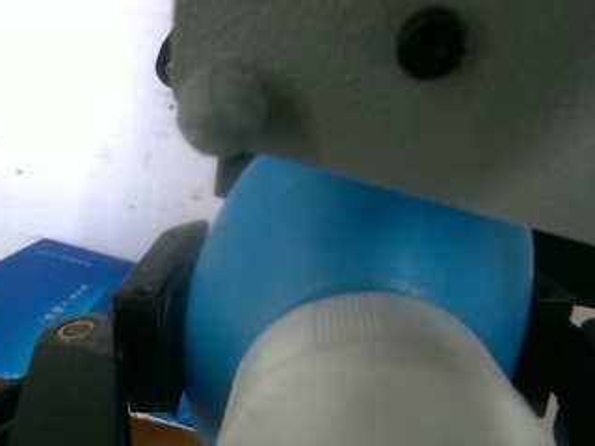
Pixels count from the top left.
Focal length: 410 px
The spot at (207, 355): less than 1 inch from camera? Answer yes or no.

no

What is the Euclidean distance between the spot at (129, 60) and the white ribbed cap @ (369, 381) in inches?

Roughly 13.1 inches in a straight line.

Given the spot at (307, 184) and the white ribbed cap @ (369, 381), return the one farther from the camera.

Farther: the spot at (307, 184)

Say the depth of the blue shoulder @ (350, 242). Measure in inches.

The camera is 2.6 inches from the blue shoulder @ (350, 242).

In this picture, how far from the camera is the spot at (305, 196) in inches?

It's roughly 2.7 inches from the lens.

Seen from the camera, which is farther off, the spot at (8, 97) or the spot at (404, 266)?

The farther one is the spot at (8, 97).

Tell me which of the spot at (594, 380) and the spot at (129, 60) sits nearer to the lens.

The spot at (594, 380) is the nearer one.

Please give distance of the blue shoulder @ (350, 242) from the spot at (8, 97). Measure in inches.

That's roughly 14.6 inches.

